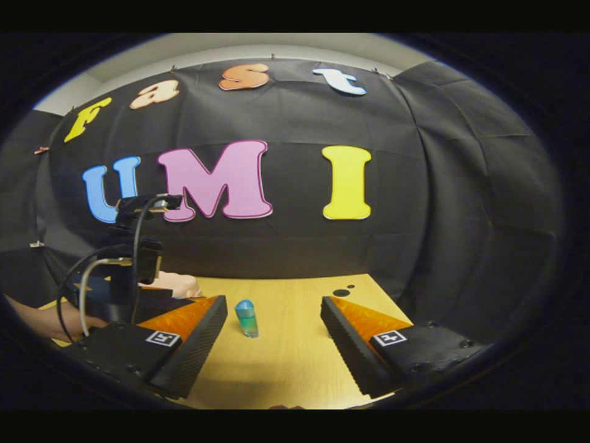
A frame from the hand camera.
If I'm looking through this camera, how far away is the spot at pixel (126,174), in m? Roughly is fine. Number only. 0.44
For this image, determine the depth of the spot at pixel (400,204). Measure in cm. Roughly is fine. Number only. 59
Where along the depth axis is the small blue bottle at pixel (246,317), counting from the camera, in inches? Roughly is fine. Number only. 12
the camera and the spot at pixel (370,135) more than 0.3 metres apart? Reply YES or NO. YES
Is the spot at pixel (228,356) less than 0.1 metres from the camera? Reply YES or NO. NO
